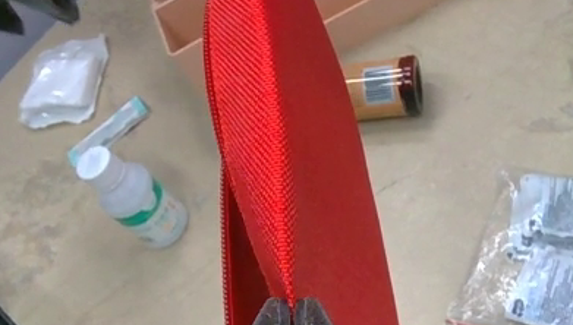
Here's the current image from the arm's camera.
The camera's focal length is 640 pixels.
Question: Less than 81 centimeters from the camera: is that where the spot at (484, 287) is?
Answer: Yes

Question: Less than 30 centimeters from the camera: is that where the spot at (129, 312) is?
Answer: No

Question: Less than 100 centimeters from the camera: is that where the spot at (47, 57) is?
Answer: Yes

Question: Less than 100 centimeters from the camera: is that where the spot at (44, 221) is?
Answer: Yes

Question: Less than 20 centimeters from the camera: is that where the spot at (519, 315) is?
Answer: No

Question: Less than 30 centimeters from the camera: is that where the spot at (117, 129) is?
Answer: No

Question: Estimate depth: the spot at (270, 255). Measure in cm. Leave out the unit.
Answer: 14.7

